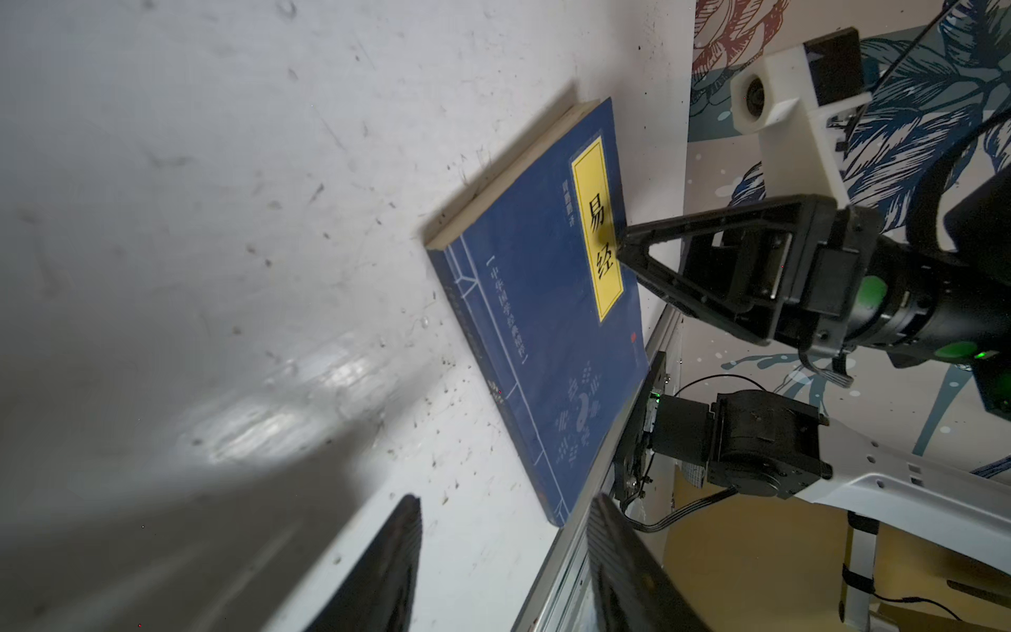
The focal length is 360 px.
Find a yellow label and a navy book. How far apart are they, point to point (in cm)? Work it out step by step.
Yellow label: pixel (587, 165), depth ~ 17.0 cm
Navy book: pixel (542, 293), depth ~ 15.2 cm
Offset across the image ~ 6.2 cm
Depth offset = 17.0 - 15.2 = 1.8 cm
Straight-line distance = sqrt(offset across the image**2 + depth offset**2) = sqrt(6.2**2 + 1.8**2) = 6.5 cm
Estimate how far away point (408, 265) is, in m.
0.103
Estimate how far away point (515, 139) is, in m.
0.142
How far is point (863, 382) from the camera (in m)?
0.549
